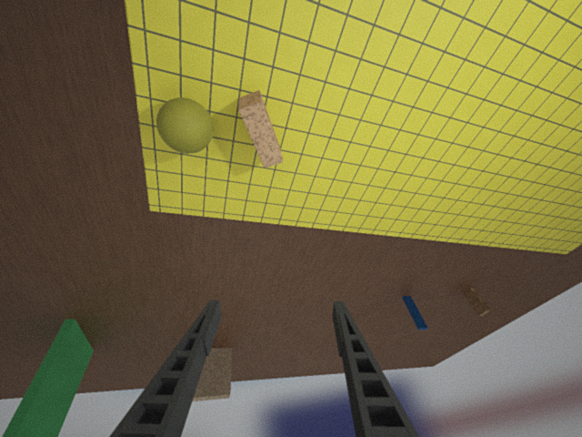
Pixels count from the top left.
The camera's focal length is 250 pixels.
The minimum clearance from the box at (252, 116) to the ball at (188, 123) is 3.9 centimeters.
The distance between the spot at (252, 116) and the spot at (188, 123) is 7.4 centimeters.
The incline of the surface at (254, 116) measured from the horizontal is 0°.
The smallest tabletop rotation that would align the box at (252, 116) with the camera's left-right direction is 73°.
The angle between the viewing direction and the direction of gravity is 43°.
